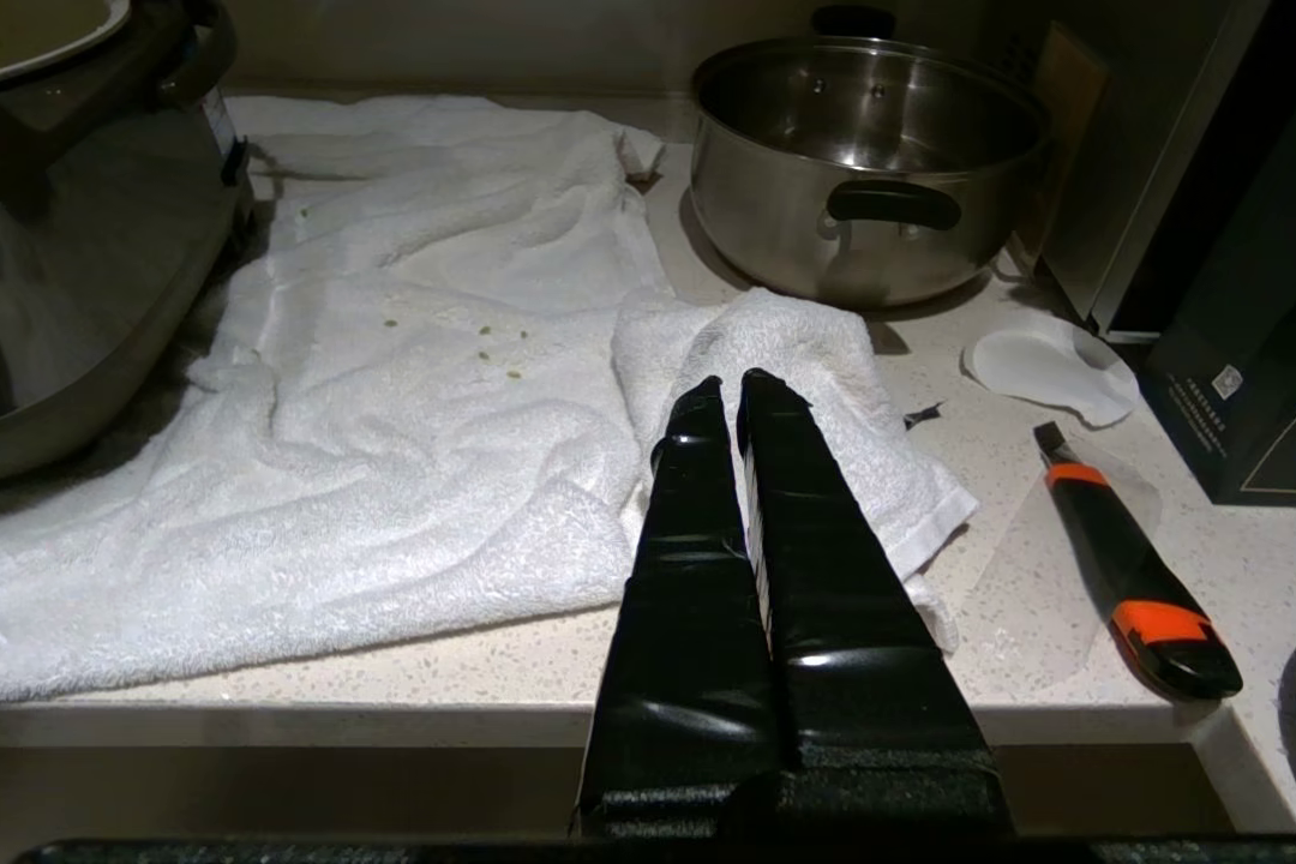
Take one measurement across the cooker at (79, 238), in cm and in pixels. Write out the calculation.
Physical size ≈ 19.6 cm
Opposite edges: (79, 55), (79, 447)
Size in pixels = 447 − 55 = 392 px
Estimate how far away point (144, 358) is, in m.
0.407
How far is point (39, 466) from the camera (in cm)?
38.0
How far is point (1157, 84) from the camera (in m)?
0.445
